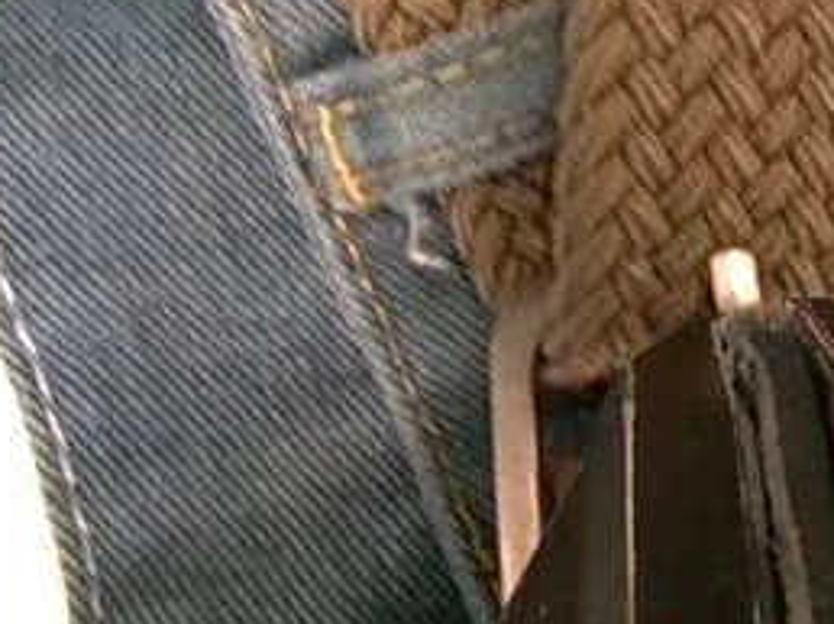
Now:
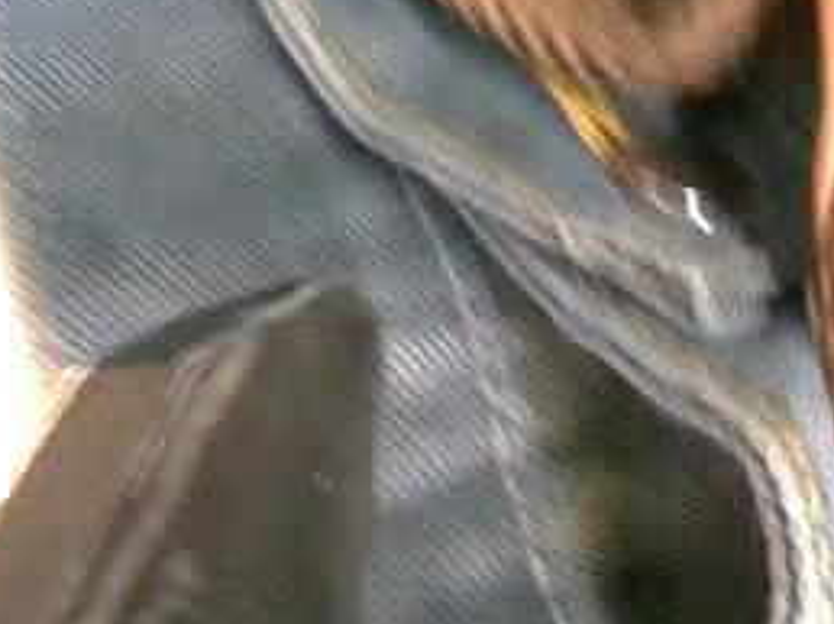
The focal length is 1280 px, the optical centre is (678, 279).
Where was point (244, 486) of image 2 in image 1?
on the gripper
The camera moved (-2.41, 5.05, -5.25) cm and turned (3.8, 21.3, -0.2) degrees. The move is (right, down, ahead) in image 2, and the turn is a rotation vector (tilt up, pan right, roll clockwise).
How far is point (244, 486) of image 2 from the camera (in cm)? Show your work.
In image 1: it moves with the camera, so can't triangulate
Estimated depth ≈ 7.2 cm
